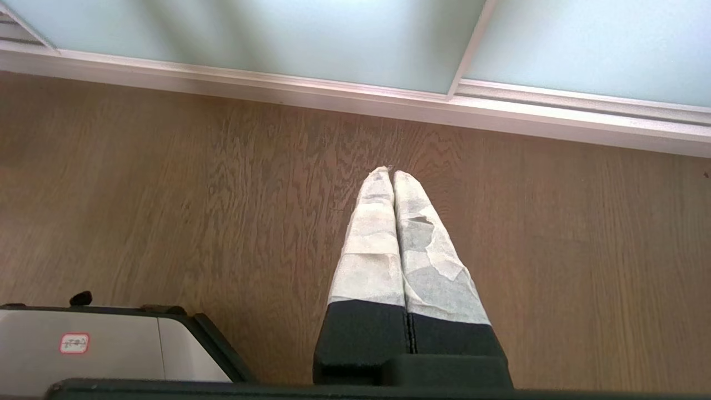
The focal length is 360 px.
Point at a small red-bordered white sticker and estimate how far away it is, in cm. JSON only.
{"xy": [75, 340], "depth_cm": 42.3}
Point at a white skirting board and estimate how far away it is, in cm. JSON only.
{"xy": [623, 131], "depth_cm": 72.7}
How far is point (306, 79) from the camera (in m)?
0.722
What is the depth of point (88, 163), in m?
0.759
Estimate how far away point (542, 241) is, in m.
0.723
